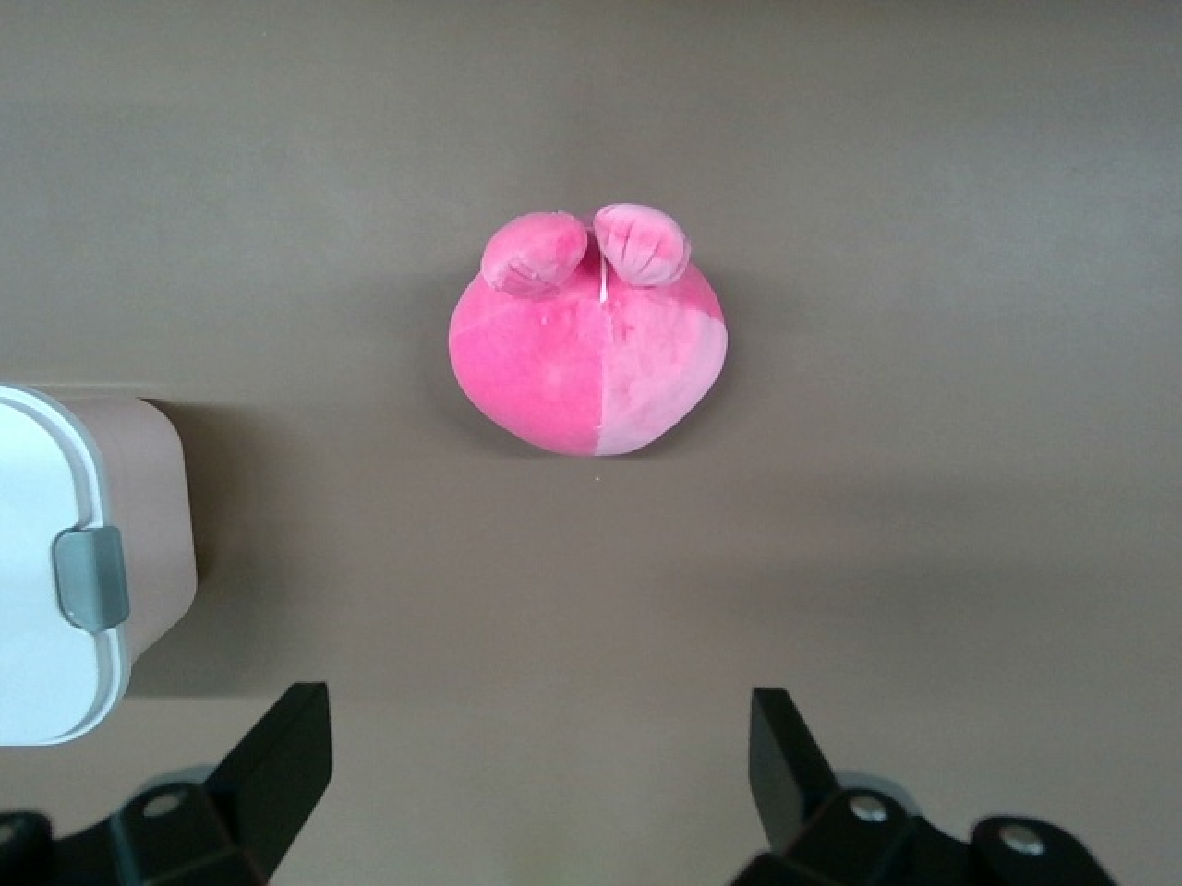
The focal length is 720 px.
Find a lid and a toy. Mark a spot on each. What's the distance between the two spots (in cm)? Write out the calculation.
Lid: pixel (63, 580), depth ≈ 43.8 cm
Toy: pixel (588, 331), depth ≈ 41.8 cm
Offset across the image ≈ 35.8 cm
Depth offset = 43.8 - 41.8 = 2.0 cm
Distance = √(offset across the image² + depth offset²) = √(35.8² + 2.0²) = 35.9 cm
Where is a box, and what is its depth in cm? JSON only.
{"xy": [96, 530], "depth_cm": 43.9}
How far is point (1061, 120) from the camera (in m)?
0.53
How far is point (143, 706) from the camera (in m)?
0.62
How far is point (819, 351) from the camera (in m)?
0.56
